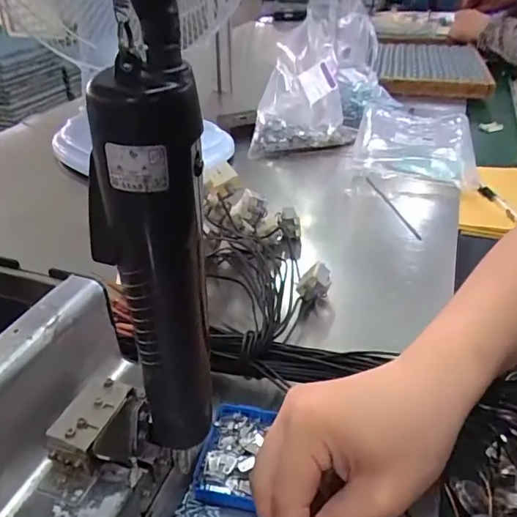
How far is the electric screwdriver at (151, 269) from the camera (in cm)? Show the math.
Edge pixels: (144, 67), (158, 445)
Actual size across the line of sight ≈ 16.3 cm
Apparent size = √((158 − 144)² + (445 − 67)²) = 378 px
Focal length ≈ 490 px
Depth = focal length × actual size / apparent size = 490 × 16.3 / 378 = 21.1 cm
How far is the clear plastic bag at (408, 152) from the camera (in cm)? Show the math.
Edge pixels: (353, 145), (475, 156)
Actual size across the line of sight ≈ 20.2 cm
Apparent size = √((475 − 353)² + (156 − 145)²) = 122 px
Depth = focal length × actual size / apparent size = 490 × 20.2 / 122 = 81.1 cm
